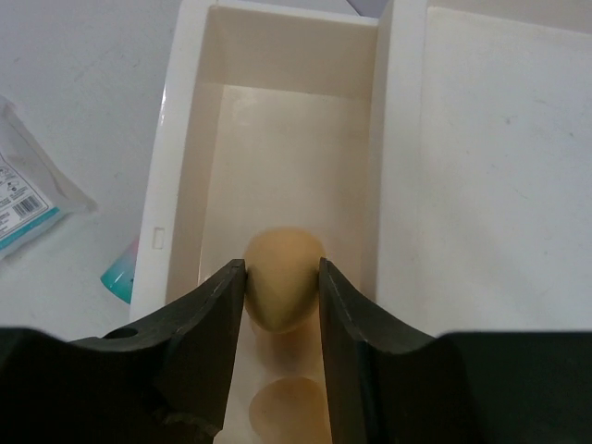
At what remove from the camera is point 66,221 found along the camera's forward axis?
35.9cm

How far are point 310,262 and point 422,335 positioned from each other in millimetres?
78

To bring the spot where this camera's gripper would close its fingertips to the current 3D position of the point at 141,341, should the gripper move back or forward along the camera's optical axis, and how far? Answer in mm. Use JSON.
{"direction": "back", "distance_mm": 82}

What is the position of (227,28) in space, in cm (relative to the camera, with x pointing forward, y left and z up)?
(18.4, 3.6, 10.2)

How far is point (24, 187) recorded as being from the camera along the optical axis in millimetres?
321

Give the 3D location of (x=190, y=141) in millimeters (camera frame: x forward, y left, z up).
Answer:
(166, 49, 39)

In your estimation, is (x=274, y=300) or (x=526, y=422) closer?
(x=526, y=422)

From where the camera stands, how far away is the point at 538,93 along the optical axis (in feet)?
0.559

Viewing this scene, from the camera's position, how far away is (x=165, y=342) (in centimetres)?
6.6

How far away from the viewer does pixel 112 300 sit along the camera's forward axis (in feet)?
1.154

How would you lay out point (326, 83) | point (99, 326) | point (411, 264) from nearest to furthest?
point (411, 264) < point (326, 83) < point (99, 326)

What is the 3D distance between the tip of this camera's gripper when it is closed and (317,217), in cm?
7.9

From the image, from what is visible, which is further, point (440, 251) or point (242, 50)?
point (242, 50)

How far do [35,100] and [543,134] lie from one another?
452 millimetres

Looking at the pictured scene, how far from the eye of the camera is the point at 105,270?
356mm

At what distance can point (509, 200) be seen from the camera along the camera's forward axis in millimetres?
159

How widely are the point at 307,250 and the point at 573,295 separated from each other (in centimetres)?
11.7

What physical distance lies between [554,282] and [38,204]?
0.384 metres

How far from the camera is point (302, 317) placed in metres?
0.152

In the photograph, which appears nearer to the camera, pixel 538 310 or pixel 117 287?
pixel 538 310

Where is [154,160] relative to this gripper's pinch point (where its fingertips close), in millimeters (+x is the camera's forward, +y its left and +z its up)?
(6, 55, 45)

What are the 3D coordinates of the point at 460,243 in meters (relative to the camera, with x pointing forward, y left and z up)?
(0.151, -0.069, -0.007)

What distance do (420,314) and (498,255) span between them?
45 mm

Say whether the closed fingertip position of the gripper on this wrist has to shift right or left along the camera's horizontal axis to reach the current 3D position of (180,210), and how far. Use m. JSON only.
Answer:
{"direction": "left", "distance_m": 0.044}

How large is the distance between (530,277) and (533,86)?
91mm

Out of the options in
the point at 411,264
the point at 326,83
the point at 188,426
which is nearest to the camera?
the point at 188,426

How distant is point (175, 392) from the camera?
0.065 m
